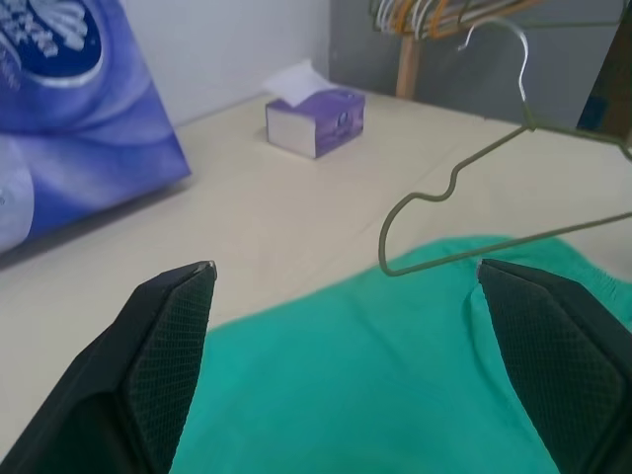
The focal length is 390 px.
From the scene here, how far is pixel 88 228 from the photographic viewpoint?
1.385 ft

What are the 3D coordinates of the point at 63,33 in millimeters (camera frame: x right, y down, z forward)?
(-251, -205, 382)

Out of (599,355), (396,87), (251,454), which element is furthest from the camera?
(396,87)

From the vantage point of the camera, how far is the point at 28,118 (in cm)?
36.2

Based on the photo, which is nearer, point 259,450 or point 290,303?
point 259,450

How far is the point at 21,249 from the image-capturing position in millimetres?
394

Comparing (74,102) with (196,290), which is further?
(74,102)

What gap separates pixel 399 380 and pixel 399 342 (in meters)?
0.032

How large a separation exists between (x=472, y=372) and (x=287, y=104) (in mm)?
439

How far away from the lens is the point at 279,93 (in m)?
0.555

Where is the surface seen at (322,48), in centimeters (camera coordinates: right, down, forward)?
(1.3, -43.4, 88.6)

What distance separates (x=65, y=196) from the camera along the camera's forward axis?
1.260 ft

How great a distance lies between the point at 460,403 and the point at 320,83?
19.85 inches

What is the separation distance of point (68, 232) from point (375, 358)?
0.355m

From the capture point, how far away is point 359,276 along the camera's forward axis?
333 mm

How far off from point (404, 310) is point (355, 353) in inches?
2.19

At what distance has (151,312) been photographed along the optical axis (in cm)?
7.1

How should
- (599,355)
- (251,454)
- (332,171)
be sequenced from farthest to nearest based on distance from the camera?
(332,171) > (251,454) > (599,355)

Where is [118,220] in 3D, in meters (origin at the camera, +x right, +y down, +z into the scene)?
(-0.222, -0.020, 0.435)

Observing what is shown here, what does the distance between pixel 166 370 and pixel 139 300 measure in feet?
0.049

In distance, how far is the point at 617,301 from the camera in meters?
0.302

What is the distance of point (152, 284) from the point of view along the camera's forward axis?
0.268 feet
